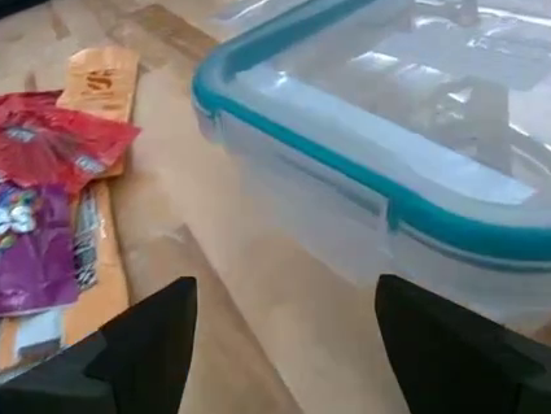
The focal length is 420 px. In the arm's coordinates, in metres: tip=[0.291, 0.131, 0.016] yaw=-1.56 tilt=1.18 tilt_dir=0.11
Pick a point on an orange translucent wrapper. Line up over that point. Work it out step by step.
Orange translucent wrapper: pixel (101, 77)
Where the gripper would land: (306, 347)
Offset right in the image ≈ -0.118 m
Offset up in the image ≈ 0.211 m
Image right, in the arm's axes = (cos(yaw), sin(yaw)) = (cos(-1.56), sin(-1.56)) = (0.011, -1.000)
Image up, in the arm's axes = (-sin(yaw), cos(yaw)) = (1.000, 0.011)
Move = offset right · image right + offset up · image up = -0.118 · (0.011, -1.000) + 0.211 · (1.000, 0.011) = (0.210, 0.120) m
New position = tip + move = (0.291, 0.131) + (0.210, 0.120) = (0.501, 0.251) m
Distance to move = √(0.210² + 0.120²) = 0.242 m
Lined up already (within 0.02 m)? 0.242 ≥ 0.02, so no
